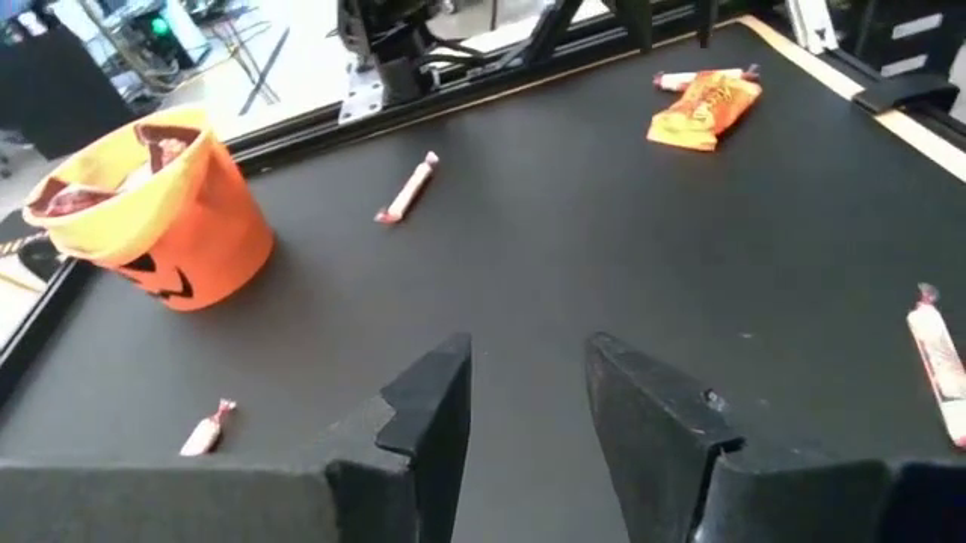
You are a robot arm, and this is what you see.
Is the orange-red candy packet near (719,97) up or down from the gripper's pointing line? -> up
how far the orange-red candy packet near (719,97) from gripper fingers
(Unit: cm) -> 35.9
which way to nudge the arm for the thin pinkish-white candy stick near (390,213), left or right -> left
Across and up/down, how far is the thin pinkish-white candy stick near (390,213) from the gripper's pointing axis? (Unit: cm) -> left 9.2; down 3.5
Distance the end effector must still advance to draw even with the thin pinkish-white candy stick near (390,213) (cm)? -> 30.6
